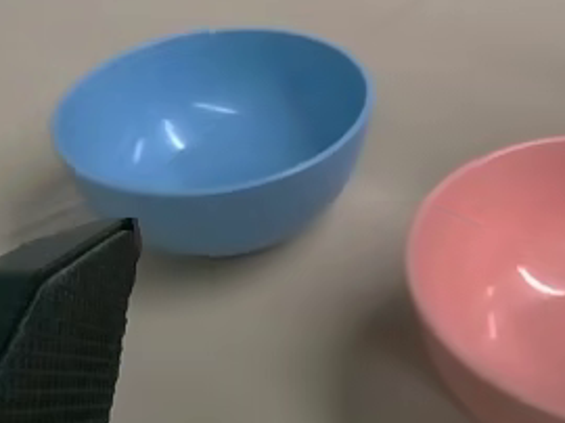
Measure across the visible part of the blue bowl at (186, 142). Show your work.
Actual size ≈ 12.5 cm
Edges: (55, 142), (360, 142)
Size in pixels = 360 - 55 = 305 px
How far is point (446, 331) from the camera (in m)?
0.24
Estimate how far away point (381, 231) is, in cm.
34.4
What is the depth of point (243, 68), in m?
0.40
